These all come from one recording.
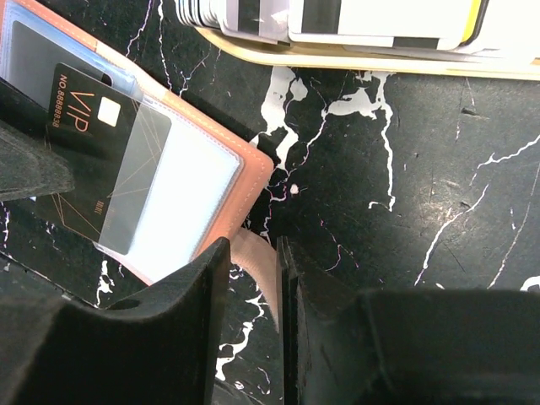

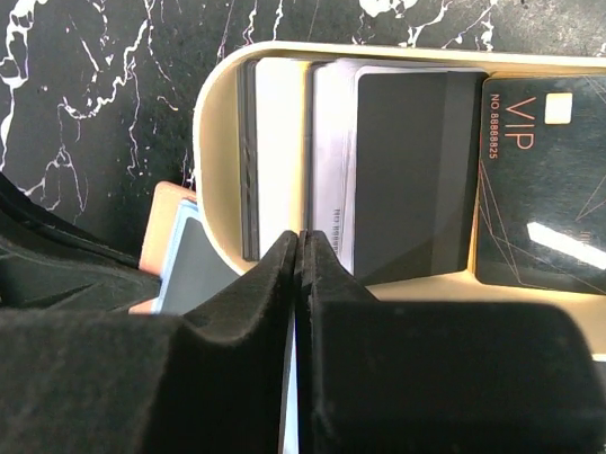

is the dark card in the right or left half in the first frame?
left
